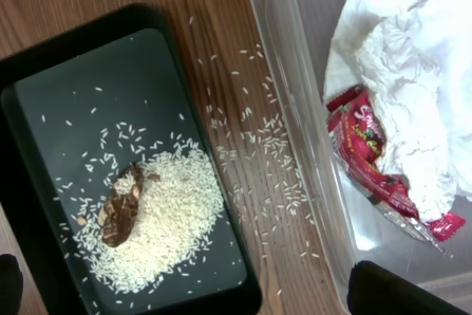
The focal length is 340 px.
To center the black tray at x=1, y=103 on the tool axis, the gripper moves 17.2 cm to the left and 2.5 cm down.
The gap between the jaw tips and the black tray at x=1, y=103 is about 29.1 cm.
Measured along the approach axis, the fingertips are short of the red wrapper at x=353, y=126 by 17.8 cm.
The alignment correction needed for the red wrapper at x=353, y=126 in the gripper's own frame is 12.9 cm to the right and 2.6 cm down.
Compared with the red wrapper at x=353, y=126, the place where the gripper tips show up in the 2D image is lower.
